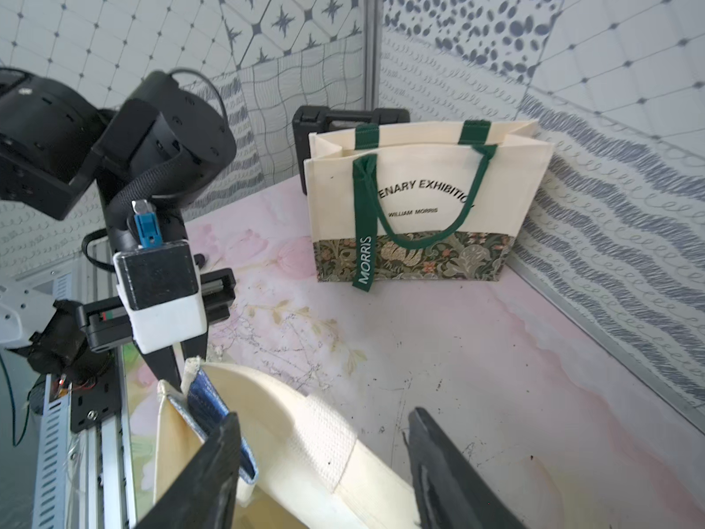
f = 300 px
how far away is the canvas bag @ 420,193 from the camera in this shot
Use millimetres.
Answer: ~467 millimetres
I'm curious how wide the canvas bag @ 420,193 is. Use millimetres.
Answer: ~337 millimetres
